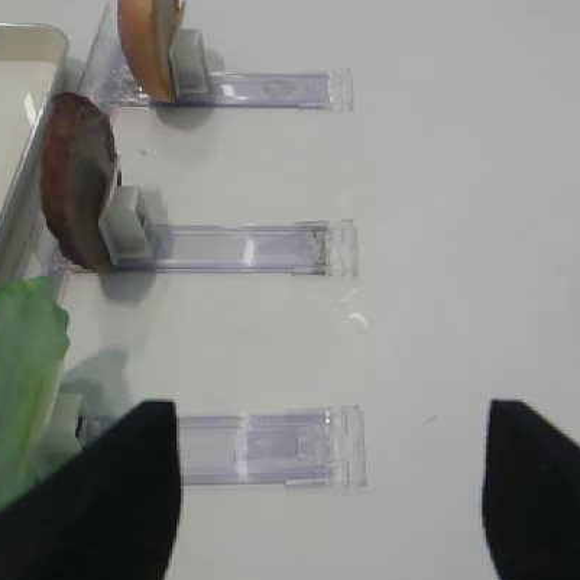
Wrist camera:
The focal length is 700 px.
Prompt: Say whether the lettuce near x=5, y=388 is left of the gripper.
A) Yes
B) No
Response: A

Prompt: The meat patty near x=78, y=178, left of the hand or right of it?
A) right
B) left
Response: B

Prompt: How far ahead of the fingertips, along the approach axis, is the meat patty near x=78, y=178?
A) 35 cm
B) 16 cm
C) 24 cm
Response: C

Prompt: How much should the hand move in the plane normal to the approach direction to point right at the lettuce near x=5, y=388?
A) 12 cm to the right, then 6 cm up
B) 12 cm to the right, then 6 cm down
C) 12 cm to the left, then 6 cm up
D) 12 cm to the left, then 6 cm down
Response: D

